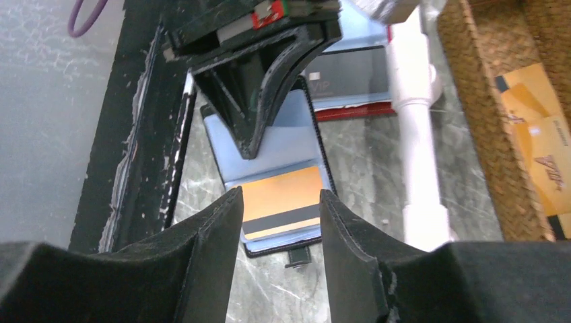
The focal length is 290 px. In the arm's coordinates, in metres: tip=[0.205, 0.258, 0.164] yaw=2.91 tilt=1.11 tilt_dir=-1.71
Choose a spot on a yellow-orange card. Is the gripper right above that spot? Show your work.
Yellow-orange card: pixel (532, 128)
Going straight down, the gripper lands at: (312, 213)
Error right in the image ≈ 0.206 m
Error up in the image ≈ 0.075 m
Image right, in the arm's axes = (cos(yaw), sin(yaw)) = (cos(2.91), sin(2.91)) = (-0.973, 0.230)
Image up, in the arm's axes = (-sin(yaw), cos(yaw)) = (-0.230, -0.973)
Move = error right * image right + error up * image up = 0.206 * (-0.973, 0.230) + 0.075 * (-0.230, -0.973) = (-0.218, -0.026) m
New position = tip + move = (0.205, 0.258) + (-0.218, -0.026) = (-0.013, 0.232) m
Length of the move = sqrt((-0.218)^2 + (-0.026)^2) = 0.220 m
Lined up (within 0.02 m)? 0.220 >= 0.02, so no
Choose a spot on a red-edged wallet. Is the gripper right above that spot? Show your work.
Red-edged wallet: pixel (350, 111)
Going straight down, the gripper lands at: (312, 213)
Error right in the image ≈ 0.042 m
Error up in the image ≈ 0.103 m
Image right, in the arm's axes = (cos(yaw), sin(yaw)) = (cos(2.91), sin(2.91)) = (-0.973, 0.230)
Image up, in the arm's axes = (-sin(yaw), cos(yaw)) = (-0.230, -0.973)
Move = error right * image right + error up * image up = 0.042 * (-0.973, 0.230) + 0.103 * (-0.230, -0.973) = (-0.065, -0.091) m
New position = tip + move = (0.205, 0.258) + (-0.065, -0.091) = (0.140, 0.167) m
Length of the move = sqrt((-0.065)^2 + (-0.091)^2) = 0.112 m
Lined up (within 0.02 m)? 0.112 >= 0.02, so no
